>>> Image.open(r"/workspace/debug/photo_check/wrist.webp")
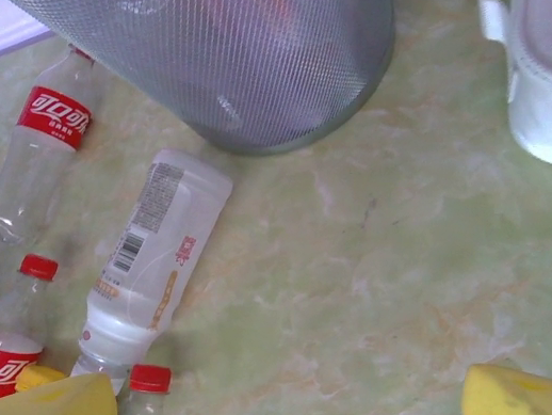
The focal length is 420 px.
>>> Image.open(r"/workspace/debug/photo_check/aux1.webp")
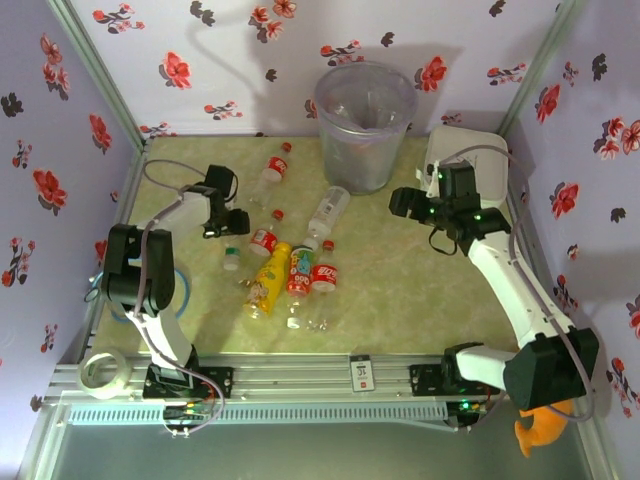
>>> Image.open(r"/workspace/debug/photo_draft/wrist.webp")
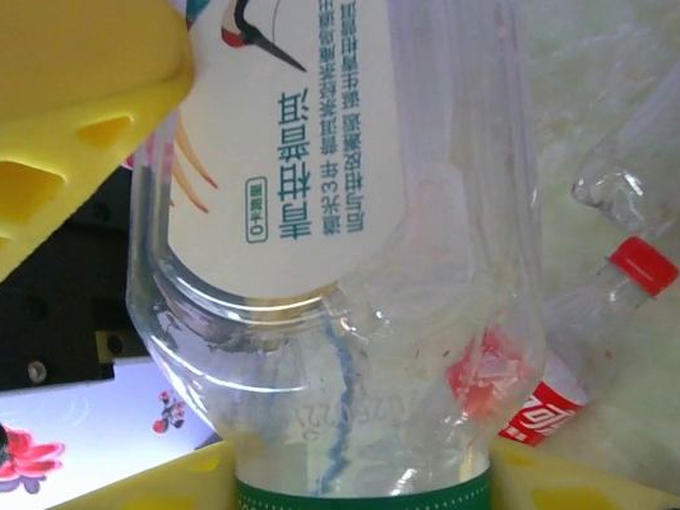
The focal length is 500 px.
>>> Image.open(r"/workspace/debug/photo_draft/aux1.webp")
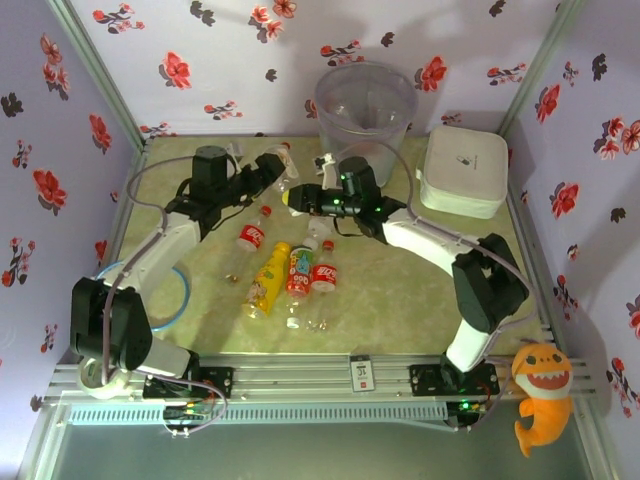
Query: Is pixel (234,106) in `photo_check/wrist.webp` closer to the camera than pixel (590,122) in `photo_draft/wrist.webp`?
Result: yes
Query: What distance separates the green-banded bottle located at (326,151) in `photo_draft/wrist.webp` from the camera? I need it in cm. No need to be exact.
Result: about 8 centimetres
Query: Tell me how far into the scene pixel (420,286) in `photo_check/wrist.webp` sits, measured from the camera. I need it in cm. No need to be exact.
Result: about 28 centimetres
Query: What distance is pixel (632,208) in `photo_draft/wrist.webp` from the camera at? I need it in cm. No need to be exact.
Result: about 30 centimetres
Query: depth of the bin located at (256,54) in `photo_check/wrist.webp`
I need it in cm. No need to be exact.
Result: about 24 centimetres
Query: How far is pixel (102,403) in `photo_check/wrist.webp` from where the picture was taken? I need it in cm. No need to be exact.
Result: about 9 centimetres
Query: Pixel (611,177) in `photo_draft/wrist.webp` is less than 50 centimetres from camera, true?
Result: yes
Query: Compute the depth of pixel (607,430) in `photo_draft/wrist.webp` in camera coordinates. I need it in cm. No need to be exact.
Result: about 26 centimetres
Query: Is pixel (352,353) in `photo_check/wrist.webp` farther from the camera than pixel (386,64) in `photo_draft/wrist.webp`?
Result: yes
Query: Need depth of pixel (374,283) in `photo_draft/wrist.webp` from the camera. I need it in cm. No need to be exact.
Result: about 7 centimetres
